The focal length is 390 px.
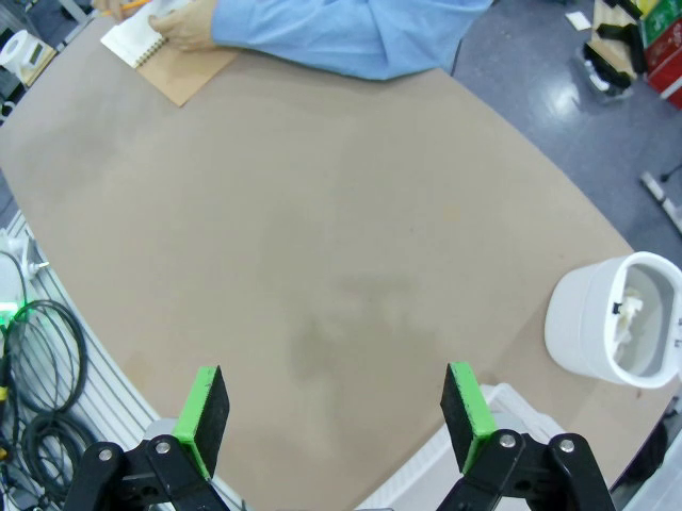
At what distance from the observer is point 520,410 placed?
0.353 meters

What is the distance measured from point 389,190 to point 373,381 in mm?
228

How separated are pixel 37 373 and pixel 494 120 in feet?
3.077

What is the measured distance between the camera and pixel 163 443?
9.0 centimetres

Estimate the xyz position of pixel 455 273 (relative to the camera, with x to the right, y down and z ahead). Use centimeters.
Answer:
(13.4, 1.0, 44.4)

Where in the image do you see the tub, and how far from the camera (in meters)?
[575, 325], 0.346 meters

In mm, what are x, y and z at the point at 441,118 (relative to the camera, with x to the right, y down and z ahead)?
(130, -191, 472)

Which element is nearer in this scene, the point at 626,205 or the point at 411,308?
the point at 411,308

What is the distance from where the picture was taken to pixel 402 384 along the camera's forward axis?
42.9 centimetres

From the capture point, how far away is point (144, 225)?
0.473 metres

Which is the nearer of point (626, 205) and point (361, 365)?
point (361, 365)

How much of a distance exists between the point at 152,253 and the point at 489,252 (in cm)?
42.6

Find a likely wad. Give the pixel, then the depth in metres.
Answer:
[631,307], 0.334 metres

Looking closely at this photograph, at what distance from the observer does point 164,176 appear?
0.481 m

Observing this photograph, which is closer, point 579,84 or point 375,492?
point 375,492

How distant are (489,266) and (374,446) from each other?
0.254 metres

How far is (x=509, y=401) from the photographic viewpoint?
35.5 cm

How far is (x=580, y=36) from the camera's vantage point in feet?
4.736

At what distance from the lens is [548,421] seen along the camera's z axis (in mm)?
342
